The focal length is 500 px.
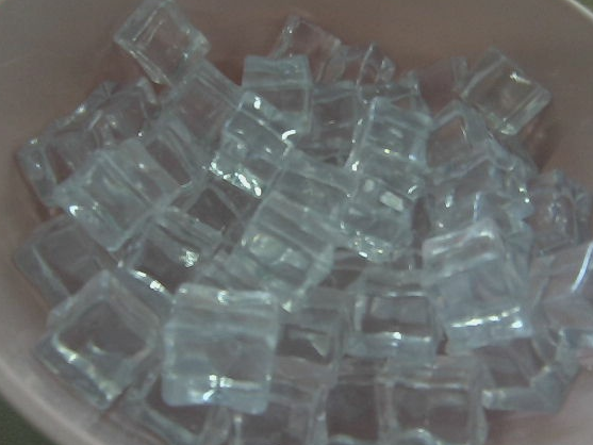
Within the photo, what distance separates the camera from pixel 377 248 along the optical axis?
153 millimetres

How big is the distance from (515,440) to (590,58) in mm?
125

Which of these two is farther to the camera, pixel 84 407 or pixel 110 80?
pixel 110 80

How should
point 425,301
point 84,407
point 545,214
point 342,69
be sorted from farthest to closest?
point 342,69, point 545,214, point 425,301, point 84,407

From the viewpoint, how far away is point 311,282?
14.1cm

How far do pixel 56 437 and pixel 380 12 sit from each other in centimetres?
18.1

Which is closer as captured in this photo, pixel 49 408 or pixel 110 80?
pixel 49 408

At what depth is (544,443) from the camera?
123 mm

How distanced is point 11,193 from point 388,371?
11.7 cm

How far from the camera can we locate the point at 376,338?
14.1cm

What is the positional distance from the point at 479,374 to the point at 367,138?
0.08 metres

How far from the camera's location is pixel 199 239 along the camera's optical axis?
0.15 metres

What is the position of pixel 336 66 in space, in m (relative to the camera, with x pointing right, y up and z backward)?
(0.017, 0.064, -0.202)

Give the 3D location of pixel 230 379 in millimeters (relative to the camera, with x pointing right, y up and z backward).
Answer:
(-15, -36, -113)

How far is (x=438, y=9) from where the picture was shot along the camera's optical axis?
188 mm

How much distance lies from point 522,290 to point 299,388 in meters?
0.07

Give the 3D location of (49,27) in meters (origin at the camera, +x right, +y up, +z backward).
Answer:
(-0.075, 0.060, -0.148)

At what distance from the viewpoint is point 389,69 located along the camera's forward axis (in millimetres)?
202

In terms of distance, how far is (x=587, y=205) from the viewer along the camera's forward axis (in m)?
0.17

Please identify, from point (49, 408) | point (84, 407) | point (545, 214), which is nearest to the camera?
point (49, 408)

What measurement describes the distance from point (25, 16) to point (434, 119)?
13.6 cm

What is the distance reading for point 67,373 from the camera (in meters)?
0.12

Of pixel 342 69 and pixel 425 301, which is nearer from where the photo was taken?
pixel 425 301
